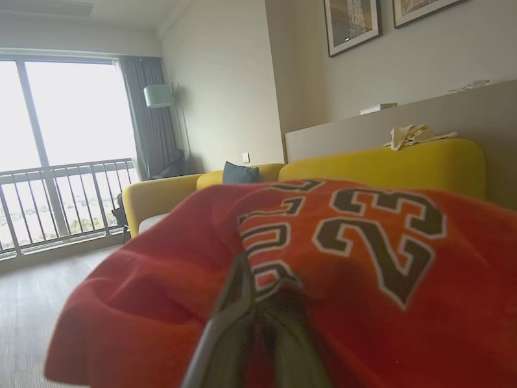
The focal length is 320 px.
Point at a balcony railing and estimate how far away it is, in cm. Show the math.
Position in the image: (2, 213)
Edges: (26, 169), (37, 247)
Span in the image = √((37 − 26)² + (247 − 169)²) = 79 px
Physical span ≈ 71.7 cm
Distance = focal length × physical span ÷ span in the image = 320 × 71.7 ÷ 79 = 290.4 cm
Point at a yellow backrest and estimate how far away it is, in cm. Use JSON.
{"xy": [440, 164], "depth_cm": 124.4}
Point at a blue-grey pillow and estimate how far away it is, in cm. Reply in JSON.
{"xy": [239, 174], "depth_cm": 209.1}
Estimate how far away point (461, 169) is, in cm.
124.4
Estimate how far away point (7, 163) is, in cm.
272.4
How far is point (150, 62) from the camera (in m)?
3.175
